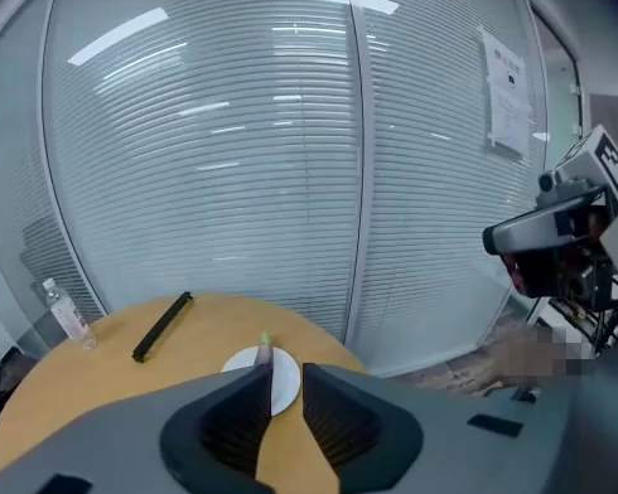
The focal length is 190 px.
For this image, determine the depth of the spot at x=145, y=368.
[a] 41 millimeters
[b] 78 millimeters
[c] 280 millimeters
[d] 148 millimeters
c
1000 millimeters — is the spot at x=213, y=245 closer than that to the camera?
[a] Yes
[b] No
a
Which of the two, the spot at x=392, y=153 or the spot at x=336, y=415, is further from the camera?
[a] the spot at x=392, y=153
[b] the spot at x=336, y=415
a
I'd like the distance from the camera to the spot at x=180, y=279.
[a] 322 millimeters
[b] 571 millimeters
b
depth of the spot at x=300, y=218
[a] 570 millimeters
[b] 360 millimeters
a
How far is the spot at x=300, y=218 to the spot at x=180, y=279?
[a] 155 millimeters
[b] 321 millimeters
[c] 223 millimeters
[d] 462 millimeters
d
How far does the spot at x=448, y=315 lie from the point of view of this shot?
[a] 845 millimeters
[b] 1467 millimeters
a
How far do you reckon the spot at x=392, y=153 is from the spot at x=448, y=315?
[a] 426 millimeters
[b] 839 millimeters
b
